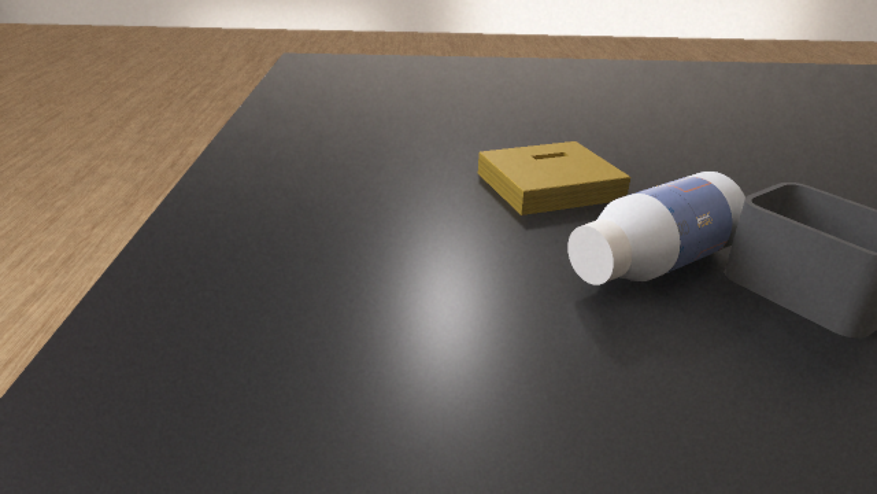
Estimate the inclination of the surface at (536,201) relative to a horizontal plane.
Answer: about 90°
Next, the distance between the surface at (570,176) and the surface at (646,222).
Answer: about 11.1 cm
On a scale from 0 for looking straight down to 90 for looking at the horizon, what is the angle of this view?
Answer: about 61°
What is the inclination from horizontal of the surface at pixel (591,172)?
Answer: about 0°
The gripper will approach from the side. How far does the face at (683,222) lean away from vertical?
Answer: about 38°
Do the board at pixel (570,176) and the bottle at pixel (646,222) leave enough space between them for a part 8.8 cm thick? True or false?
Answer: false
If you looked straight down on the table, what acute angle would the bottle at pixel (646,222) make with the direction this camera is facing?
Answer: about 55°
